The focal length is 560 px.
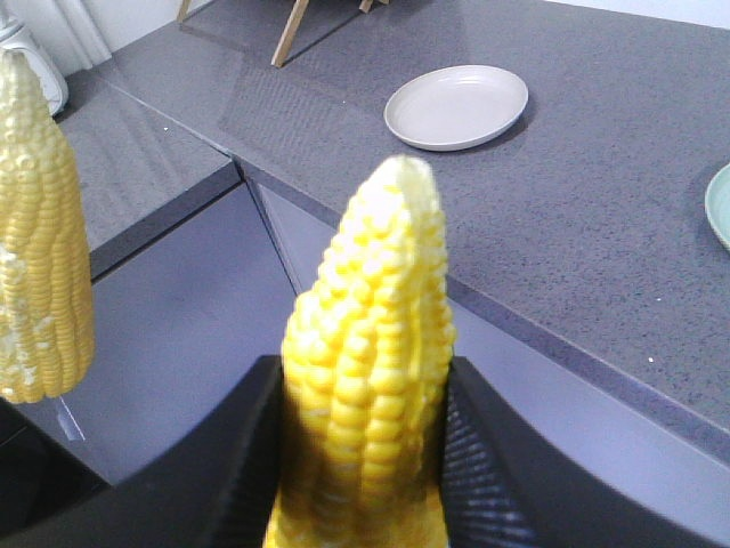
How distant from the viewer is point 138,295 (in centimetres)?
86.2

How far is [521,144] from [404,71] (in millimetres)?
310

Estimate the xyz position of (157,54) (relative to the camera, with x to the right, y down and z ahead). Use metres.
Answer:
(-0.461, -0.453, 1.263)

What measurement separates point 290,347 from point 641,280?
52.4 centimetres

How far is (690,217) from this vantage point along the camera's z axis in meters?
0.591

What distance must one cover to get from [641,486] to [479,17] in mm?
813

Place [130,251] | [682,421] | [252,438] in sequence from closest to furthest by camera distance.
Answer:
1. [252,438]
2. [682,421]
3. [130,251]

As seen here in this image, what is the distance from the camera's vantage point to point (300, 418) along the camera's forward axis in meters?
0.106

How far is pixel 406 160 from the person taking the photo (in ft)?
0.346

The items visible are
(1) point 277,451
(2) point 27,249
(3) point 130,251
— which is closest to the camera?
(1) point 277,451

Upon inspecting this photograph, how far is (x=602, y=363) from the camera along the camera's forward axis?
1.644 feet

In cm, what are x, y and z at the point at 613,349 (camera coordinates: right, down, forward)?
(22.0, 8.2, 50.6)

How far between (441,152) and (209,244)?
15.66 inches

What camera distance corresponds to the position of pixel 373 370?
10.0 centimetres

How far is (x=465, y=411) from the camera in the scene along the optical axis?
98 mm

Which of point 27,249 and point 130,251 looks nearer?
point 27,249

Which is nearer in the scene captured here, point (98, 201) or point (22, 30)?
point (98, 201)

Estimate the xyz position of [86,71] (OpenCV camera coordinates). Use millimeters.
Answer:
(-635, -424, 1293)

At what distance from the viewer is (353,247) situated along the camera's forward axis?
0.327 ft

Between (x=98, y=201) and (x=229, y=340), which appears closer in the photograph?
(x=98, y=201)

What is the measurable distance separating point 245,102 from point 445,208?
498 millimetres

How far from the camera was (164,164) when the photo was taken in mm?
907

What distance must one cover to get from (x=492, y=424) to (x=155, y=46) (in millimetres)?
1403
